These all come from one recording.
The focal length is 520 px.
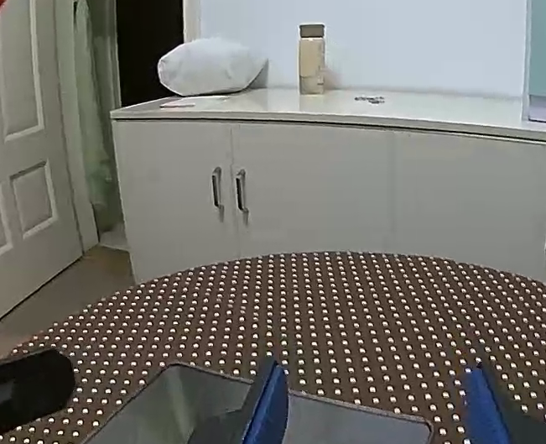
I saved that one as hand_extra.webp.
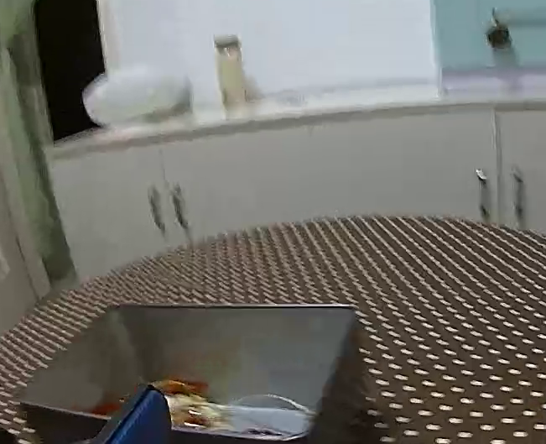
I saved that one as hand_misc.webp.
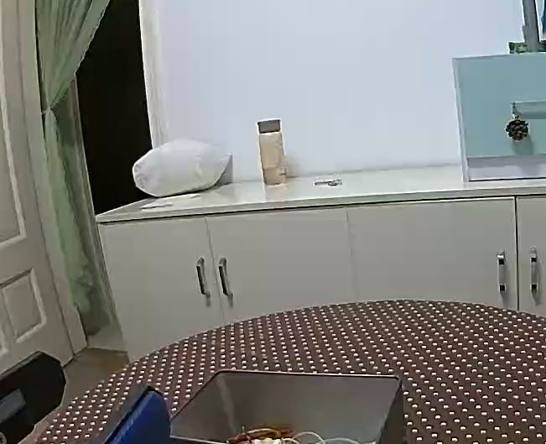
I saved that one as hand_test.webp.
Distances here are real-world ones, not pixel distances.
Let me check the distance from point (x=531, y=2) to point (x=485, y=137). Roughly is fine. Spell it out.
One foot.
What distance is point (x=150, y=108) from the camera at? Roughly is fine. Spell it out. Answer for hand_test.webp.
Six feet.
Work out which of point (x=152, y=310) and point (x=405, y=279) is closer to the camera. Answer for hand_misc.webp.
Point (x=152, y=310).
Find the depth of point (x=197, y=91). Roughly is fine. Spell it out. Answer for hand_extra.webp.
Five feet.
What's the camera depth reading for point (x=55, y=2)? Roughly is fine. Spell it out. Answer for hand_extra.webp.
Seven feet.
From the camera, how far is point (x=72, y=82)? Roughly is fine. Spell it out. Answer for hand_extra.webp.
Seven feet.
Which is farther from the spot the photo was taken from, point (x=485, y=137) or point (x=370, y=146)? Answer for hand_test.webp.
Point (x=370, y=146).
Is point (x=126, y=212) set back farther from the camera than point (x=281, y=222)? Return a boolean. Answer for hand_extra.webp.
True
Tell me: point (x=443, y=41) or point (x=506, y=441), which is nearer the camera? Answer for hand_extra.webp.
Point (x=506, y=441).
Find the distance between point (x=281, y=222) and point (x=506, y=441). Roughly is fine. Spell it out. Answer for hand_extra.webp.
Four feet.
